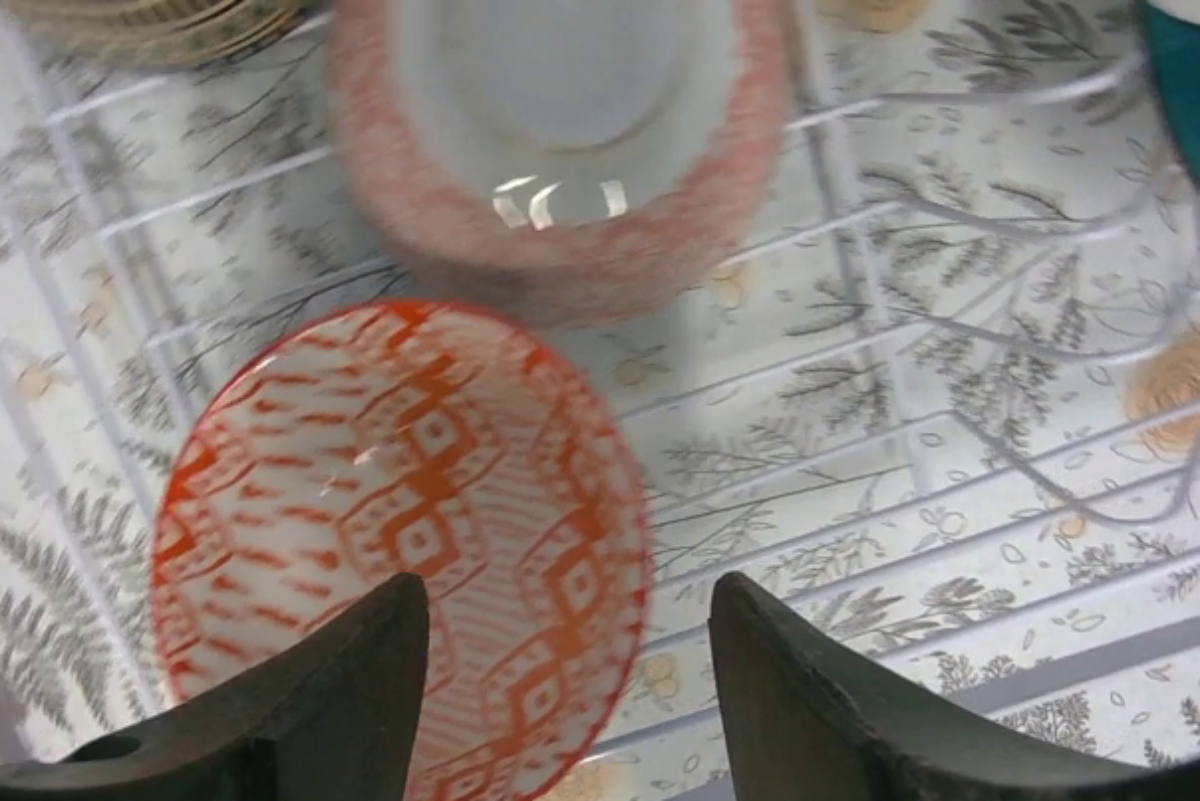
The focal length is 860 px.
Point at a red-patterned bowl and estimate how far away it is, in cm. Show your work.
Location: (408, 446)
Edges: (201, 417), (620, 688)
Apparent span = √((620 − 201)² + (688 − 417)²) = 499 px
Physical span ≈ 11.0 cm
Distance from the camera = focal length × physical span / apparent span = 860 × 11.0 / 499 = 19.0 cm
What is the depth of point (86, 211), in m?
0.242
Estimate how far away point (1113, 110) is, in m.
0.253
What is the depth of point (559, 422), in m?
0.192
